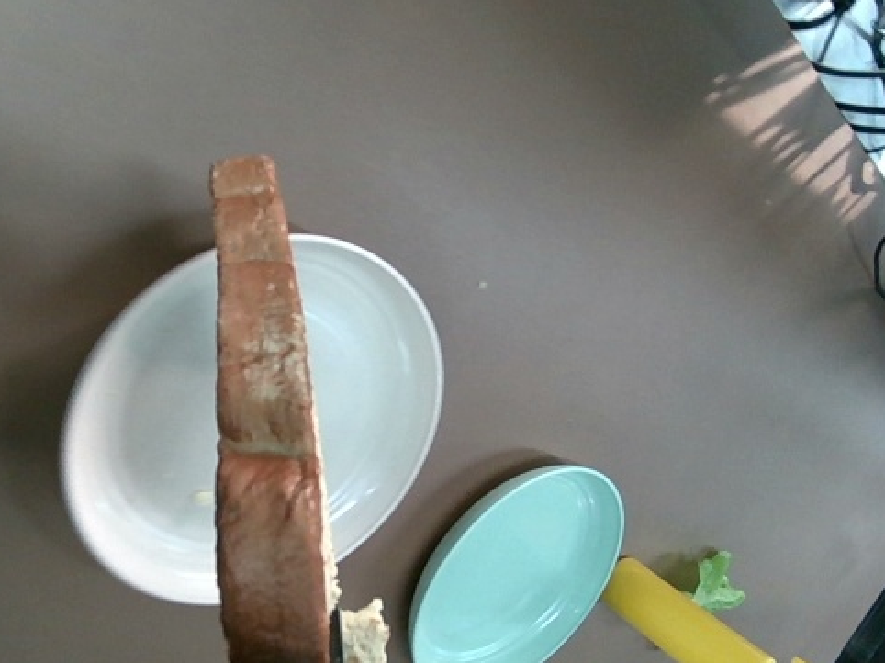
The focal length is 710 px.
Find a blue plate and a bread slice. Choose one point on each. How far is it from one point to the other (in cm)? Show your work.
Blue plate: at (518, 573), depth ≈ 55.4 cm
Bread slice: at (278, 568), depth ≈ 11.7 cm
Offset in the image plane ≈ 19.3 cm
Depth offset = 55.4 - 11.7 = 43.7 cm
Total distance = √(offset in the image plane² + depth offset²) = √(19.3² + 43.7²) = 47.8 cm
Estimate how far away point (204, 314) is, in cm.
32.3
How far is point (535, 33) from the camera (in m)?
0.367
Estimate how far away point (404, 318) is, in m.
0.375
